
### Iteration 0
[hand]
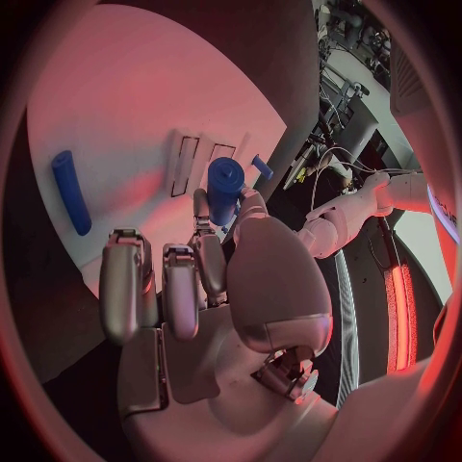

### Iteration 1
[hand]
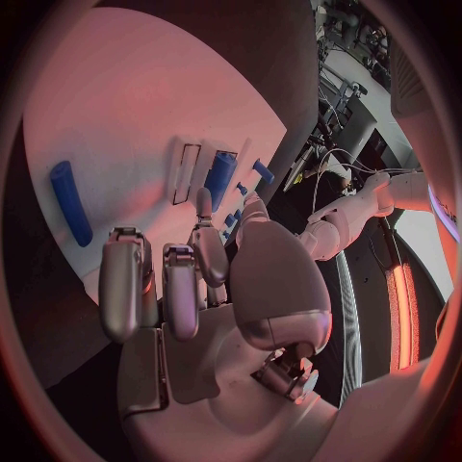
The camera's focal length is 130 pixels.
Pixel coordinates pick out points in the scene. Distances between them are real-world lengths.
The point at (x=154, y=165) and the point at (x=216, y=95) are 2.9 inches apart.
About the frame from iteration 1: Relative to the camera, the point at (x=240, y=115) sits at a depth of 5.1 inches.
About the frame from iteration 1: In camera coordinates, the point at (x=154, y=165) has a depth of 3.7 inches.
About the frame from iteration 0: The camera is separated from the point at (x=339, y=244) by 10.3 inches.
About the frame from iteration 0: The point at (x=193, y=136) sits 3.9 inches from the camera.
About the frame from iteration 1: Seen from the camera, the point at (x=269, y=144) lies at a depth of 9.4 inches.
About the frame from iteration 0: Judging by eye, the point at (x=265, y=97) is 5.5 inches from the camera.
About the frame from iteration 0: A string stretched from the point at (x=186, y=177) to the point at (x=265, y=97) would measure 5.6 inches.
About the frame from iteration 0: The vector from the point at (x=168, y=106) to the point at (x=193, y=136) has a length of 1.2 inches.
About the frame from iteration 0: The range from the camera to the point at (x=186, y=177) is 4.9 inches.
